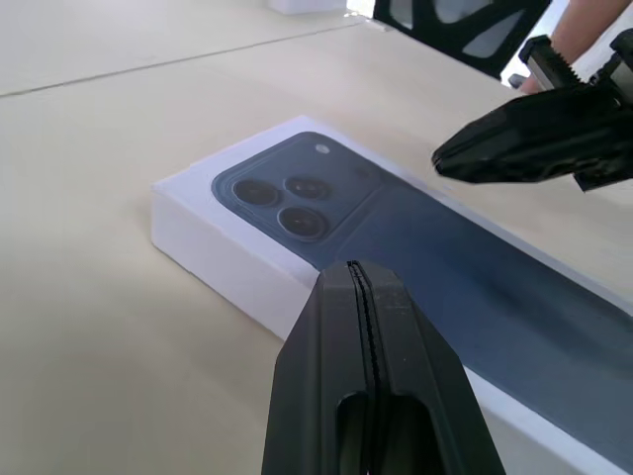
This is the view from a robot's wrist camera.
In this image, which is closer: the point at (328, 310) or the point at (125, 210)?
That would be the point at (328, 310).
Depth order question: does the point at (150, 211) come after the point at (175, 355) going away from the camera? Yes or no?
Yes.
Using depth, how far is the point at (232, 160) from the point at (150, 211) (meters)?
Around 0.036 m.
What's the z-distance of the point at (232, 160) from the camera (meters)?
That's 0.144 m.
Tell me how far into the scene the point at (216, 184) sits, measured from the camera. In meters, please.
I'd say 0.131 m.
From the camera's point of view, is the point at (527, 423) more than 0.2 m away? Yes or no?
No.
